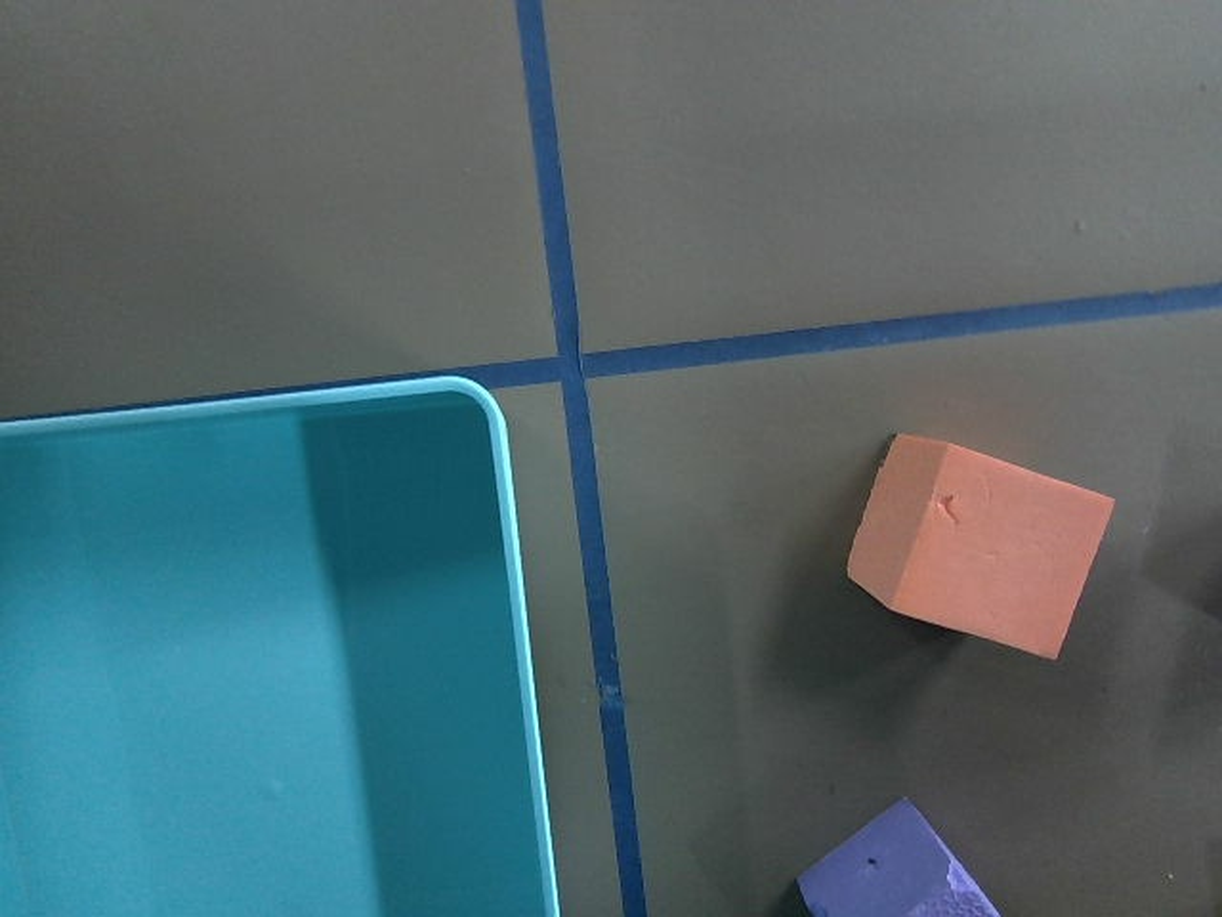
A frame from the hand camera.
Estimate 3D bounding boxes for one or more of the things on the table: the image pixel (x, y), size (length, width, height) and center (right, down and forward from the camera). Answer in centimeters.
1. orange foam cube: [949, 535], [6.5, 6.0, 6.0], [13.2, 2.9, 33.3] cm

